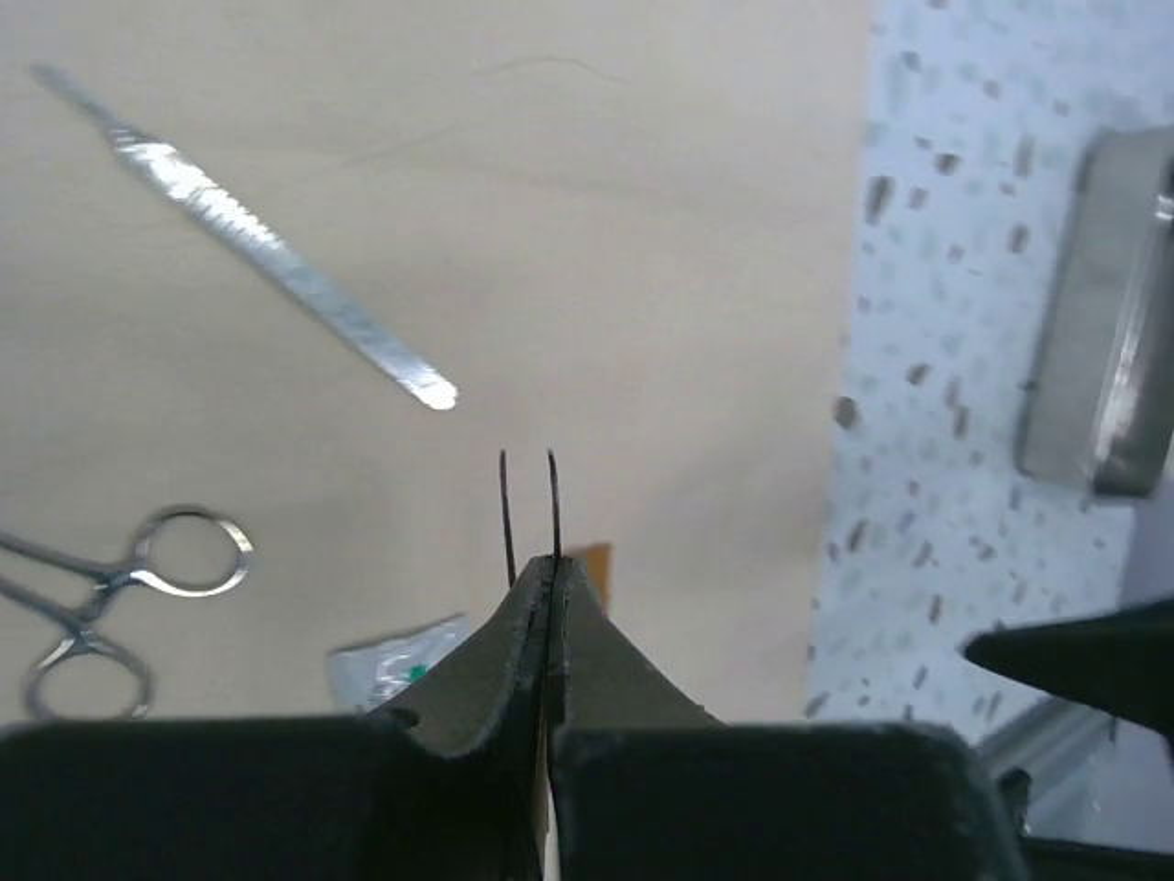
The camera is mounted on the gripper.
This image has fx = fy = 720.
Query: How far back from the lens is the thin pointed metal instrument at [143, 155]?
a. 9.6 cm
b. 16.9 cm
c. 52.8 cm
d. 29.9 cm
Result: b
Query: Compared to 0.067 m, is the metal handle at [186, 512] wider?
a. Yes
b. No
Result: b
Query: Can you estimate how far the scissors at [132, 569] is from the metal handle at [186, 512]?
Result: 1.9 cm.
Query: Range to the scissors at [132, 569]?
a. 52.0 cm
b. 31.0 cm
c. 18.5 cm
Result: c
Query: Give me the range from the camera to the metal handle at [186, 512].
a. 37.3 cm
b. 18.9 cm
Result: b
